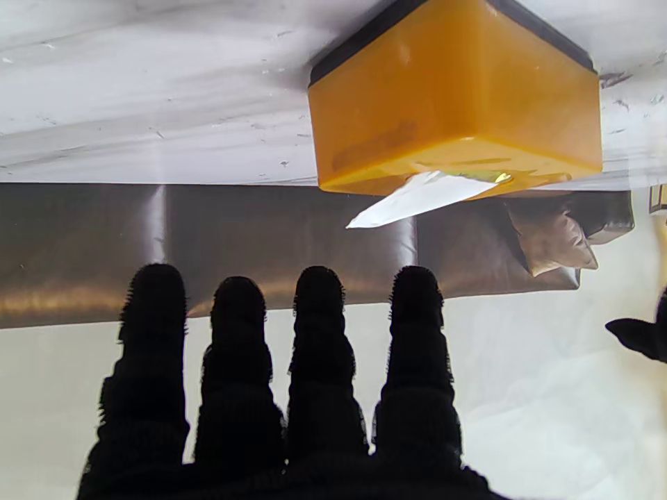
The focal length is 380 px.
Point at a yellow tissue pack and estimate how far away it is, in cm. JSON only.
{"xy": [454, 91], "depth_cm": 15.4}
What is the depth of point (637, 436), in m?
0.78
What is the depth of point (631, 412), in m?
0.78
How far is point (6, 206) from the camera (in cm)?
44.9
